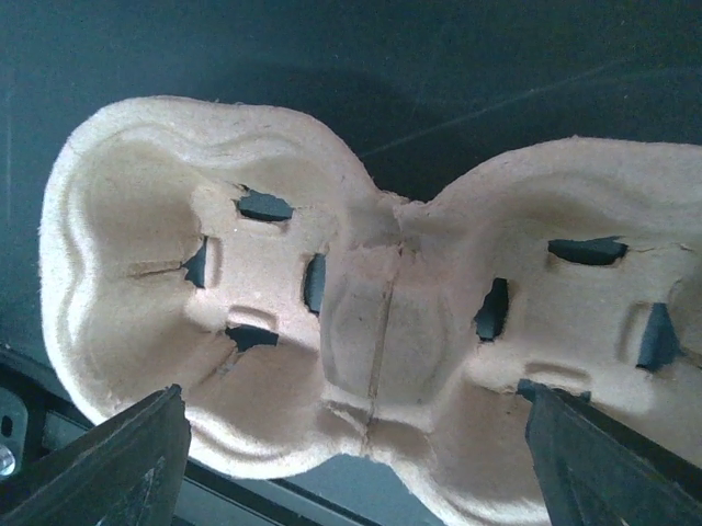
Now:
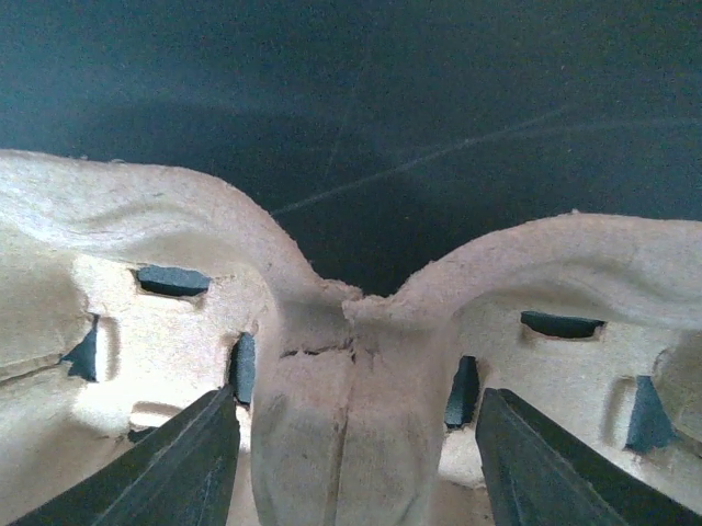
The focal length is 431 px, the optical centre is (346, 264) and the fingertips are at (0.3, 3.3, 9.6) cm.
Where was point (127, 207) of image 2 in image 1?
[244, 136]
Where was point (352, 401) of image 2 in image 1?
[397, 279]
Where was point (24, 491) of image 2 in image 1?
[154, 358]
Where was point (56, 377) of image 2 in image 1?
[177, 279]
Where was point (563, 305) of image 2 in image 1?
[575, 225]
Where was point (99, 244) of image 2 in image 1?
[223, 164]
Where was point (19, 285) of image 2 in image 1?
[156, 205]
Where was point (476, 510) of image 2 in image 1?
[501, 407]
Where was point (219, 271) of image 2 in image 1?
[301, 201]
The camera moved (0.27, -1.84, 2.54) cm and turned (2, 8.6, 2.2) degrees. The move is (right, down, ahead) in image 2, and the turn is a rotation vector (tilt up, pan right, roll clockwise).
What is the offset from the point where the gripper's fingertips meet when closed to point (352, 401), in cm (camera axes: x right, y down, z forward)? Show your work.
Match in image 1: (397, 279)
Lens distortion: small
Without the rotation = (397, 279) rotated by (-2, -8.6, -2.2) degrees = (333, 293)
Disparity in y = 293 - 401 = -108 px
Pixels from centre = 293 - 264 = 29 px
Depth = (focal length * move down - pixels from centre * move ahead) / disparity = (431 * (-1.84) - 29 * 2.54) / (-108) = (-793.04 - 73.66) / (-108) = -866.7 / (-108) = 8.0 cm
Right of the camera = (x - centre x) * depth / focal length = (352 - 346) * 8.0 / 431 = 0.1 cm
Down from the camera = (y - centre y) * depth / focal length = (401 - 264) * 8.0 / 431 = 2.5 cm
Offset = (right, down, depth) - fingertips = (0.1, 2.5, 8.0) - (0.3, 3.3, 9.6) = (-0.2, -0.8, -1.6) cm
Between the fingers? maybe
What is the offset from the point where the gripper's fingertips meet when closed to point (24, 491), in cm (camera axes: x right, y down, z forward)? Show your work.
Match in image 1: (154, 358)
Lens distortion: small
Without the rotation = (154, 358) rotated by (-2, -8.6, -2.2) degrees = (73, 392)
Disparity in y = 392 - 491 = -99 px
Pixels from centre = 392 - 264 = 128 px
Depth = (focal length * move down - pixels from centre * move ahead) / disparity = (431 * (-1.84) - 128 * 2.54) / (-99) = (-793.04 - 325.12) / (-99) = -1118.16 / (-99) = 11.3 cm
Right of the camera ~ -8.6 cm
Down from the camera ~ 6.0 cm
Offset = (right, down, depth) - fingertips = (-8.6, 6.0, 11.3) - (0.3, 3.3, 9.6) = (-8.9, 2.7, 1.7) cm
Between the fingers? no
